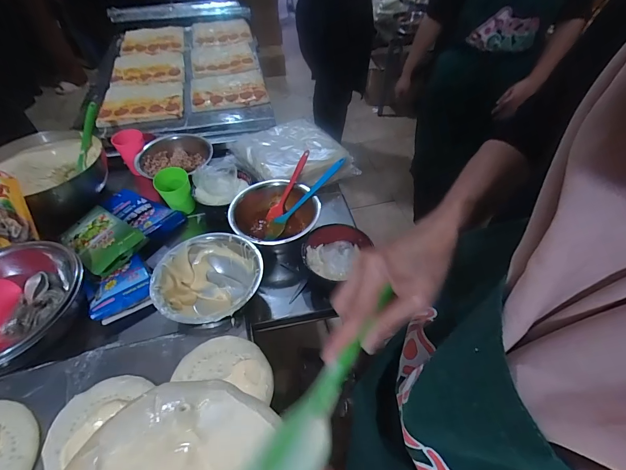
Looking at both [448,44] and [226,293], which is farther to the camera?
[448,44]

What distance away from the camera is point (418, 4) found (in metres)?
2.276

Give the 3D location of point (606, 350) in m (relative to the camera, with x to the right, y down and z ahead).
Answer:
(0.128, 0.050, 0.142)

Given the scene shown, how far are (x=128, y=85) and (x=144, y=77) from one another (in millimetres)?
66

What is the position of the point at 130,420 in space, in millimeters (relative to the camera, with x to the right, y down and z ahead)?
(-127, 129, 226)

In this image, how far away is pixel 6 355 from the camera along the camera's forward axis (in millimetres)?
502

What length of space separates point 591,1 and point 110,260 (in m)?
1.468

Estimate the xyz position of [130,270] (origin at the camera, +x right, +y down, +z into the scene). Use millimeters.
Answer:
(-370, 72, 656)

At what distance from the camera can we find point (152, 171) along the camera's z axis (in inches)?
33.77

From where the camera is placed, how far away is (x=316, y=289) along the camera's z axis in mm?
632

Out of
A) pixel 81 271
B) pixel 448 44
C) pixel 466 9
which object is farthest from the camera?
pixel 448 44

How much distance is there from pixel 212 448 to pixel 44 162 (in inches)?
34.87

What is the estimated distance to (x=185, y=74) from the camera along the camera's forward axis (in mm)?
1224

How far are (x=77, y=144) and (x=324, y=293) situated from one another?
744 millimetres

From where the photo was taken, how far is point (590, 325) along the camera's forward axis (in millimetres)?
152

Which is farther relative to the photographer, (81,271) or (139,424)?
(81,271)

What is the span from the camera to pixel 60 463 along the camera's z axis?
1.334ft

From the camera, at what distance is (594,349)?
0.145m

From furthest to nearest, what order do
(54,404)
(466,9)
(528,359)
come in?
(466,9) > (54,404) > (528,359)

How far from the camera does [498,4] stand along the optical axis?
38.10 inches

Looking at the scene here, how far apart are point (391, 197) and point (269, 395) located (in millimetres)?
1657

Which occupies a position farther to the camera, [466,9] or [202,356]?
[466,9]

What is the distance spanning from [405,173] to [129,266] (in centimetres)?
183.0
